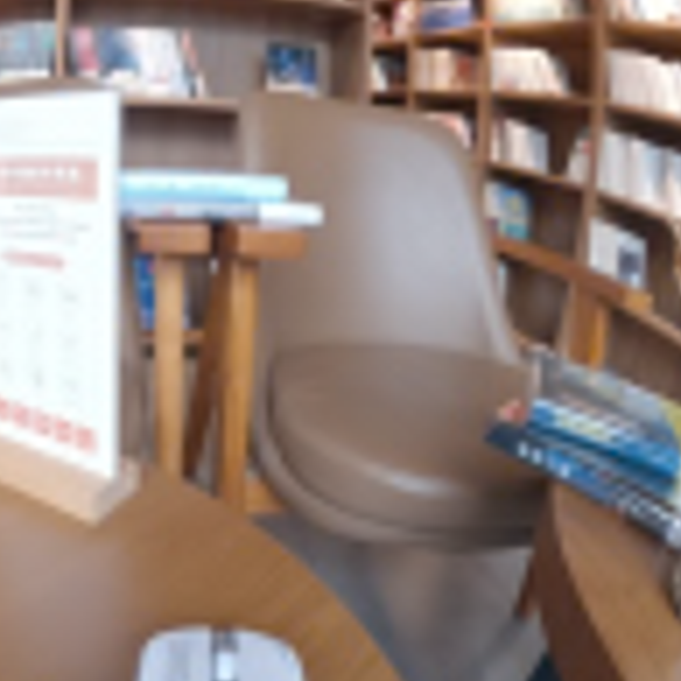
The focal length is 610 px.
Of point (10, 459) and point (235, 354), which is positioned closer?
point (10, 459)

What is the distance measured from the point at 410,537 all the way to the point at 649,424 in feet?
0.911

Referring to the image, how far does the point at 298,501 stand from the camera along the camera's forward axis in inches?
25.46

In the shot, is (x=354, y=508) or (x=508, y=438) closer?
(x=508, y=438)

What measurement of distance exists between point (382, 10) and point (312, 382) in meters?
3.687

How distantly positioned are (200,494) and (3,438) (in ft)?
0.396

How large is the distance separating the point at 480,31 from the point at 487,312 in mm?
2223

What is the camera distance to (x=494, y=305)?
1.095 m

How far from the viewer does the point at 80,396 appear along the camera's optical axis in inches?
11.40

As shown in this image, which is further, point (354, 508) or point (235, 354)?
point (235, 354)

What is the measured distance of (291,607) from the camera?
262 millimetres

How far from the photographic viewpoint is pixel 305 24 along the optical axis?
6.152ft

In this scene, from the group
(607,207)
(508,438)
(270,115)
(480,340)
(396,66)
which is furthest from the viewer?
(396,66)

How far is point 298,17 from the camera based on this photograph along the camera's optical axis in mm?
1843

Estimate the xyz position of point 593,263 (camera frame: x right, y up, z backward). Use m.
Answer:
(0.962, 0.335, -2.158)

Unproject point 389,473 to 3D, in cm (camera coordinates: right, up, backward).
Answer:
(5.1, -12.9, -60.3)

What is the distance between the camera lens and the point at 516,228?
2.835m

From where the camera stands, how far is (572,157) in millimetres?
2513

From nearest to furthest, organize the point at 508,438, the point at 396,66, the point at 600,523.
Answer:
the point at 600,523, the point at 508,438, the point at 396,66

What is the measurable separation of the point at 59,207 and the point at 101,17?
5.766 feet

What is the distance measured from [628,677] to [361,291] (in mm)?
777

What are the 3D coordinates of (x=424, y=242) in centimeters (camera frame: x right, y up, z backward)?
(14.9, 17.1, -104.3)

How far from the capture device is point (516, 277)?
2.923 m
